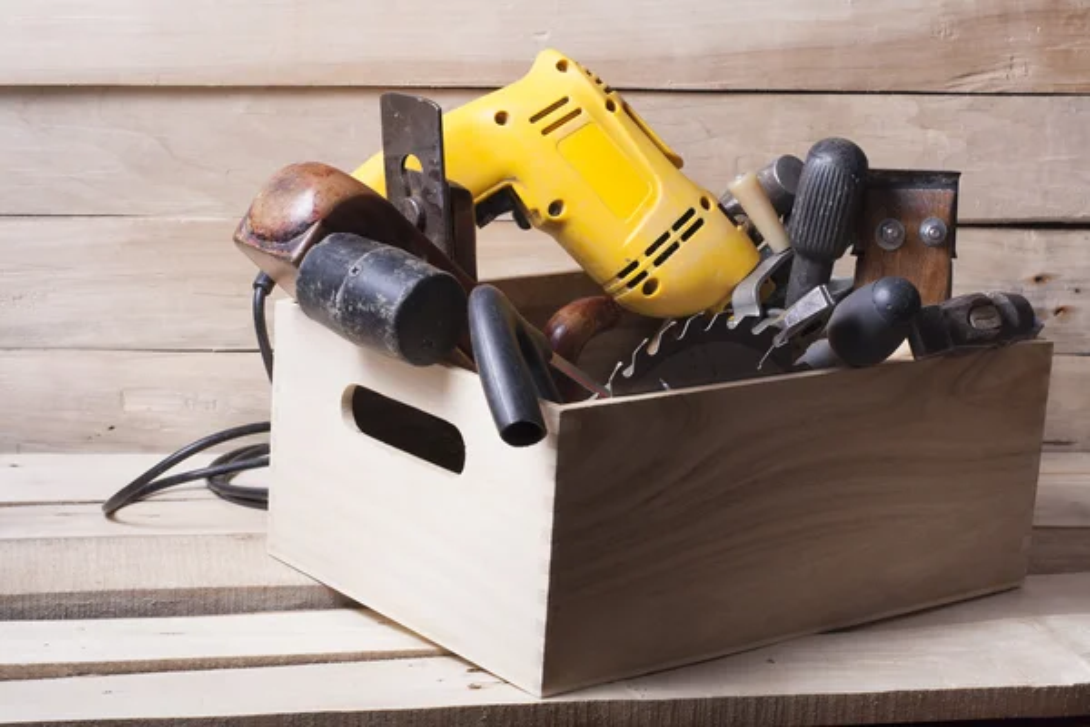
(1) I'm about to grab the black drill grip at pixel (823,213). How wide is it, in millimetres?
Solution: 38 millimetres
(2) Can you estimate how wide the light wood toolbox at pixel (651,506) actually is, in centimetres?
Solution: 22.6 centimetres
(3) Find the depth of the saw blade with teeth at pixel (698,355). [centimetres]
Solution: 147.4 centimetres
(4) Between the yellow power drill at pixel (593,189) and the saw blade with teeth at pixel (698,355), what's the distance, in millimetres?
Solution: 145 millimetres
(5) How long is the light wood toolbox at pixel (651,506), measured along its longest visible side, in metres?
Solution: 0.442 metres
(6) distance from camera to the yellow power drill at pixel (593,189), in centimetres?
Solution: 155.4 centimetres
